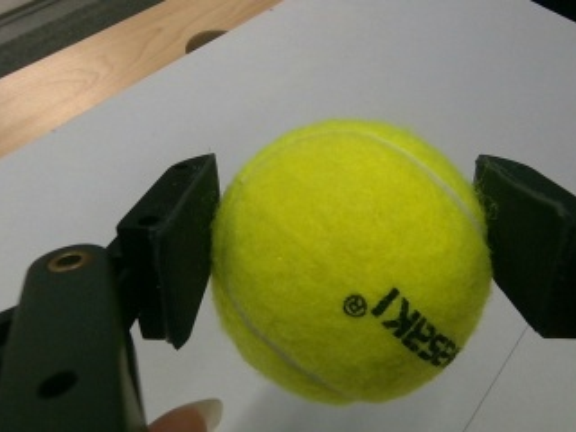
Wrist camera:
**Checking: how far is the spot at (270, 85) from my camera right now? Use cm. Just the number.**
29.5

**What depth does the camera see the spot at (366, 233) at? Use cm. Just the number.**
6.6

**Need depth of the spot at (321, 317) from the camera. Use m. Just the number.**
0.067

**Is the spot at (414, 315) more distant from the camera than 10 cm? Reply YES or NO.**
NO

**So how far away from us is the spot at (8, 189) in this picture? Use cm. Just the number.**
25.0

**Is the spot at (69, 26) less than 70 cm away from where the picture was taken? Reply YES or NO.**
NO

